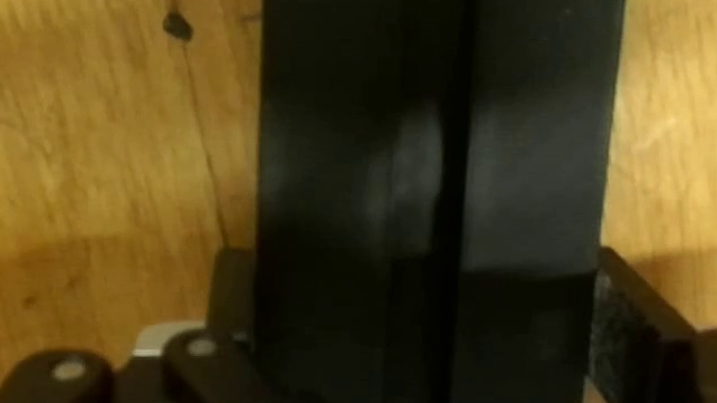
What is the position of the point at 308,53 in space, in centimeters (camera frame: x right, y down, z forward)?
(-0.8, -2.5, 13.7)

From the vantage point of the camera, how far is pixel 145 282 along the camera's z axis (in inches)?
6.63

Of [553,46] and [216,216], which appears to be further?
[216,216]

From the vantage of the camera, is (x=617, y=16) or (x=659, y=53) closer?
(x=617, y=16)

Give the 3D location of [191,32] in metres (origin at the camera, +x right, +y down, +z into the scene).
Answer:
(-0.033, -0.034, 0.159)

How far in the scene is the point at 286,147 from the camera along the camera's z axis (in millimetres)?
140

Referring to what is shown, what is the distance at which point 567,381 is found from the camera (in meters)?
0.160

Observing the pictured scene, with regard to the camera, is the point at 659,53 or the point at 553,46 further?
the point at 659,53

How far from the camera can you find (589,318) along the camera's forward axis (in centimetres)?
15.6

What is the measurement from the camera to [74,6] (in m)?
0.156

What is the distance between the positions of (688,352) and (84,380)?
3.47 inches

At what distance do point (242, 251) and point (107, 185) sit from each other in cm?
3.3

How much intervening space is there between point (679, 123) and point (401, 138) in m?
0.058

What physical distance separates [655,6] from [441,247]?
0.062m

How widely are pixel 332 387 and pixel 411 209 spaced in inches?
1.43

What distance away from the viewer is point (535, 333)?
0.156 meters

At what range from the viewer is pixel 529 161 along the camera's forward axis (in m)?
0.148

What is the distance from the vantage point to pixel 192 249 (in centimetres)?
16.8

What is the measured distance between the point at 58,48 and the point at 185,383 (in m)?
0.081

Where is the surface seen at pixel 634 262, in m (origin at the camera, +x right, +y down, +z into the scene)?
(0.055, 0.012, 0.174)

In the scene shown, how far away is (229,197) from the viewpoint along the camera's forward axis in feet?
0.545
